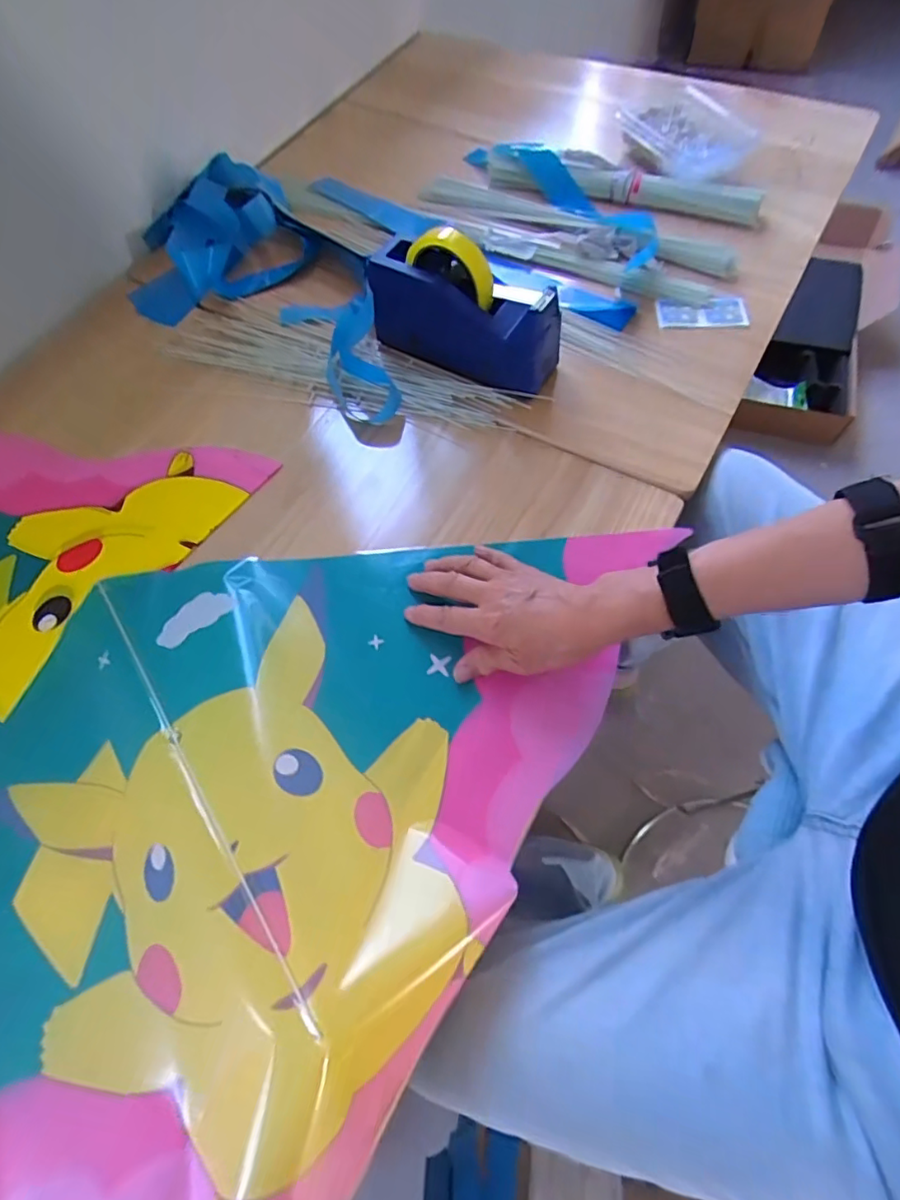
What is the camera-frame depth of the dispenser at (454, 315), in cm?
59.2
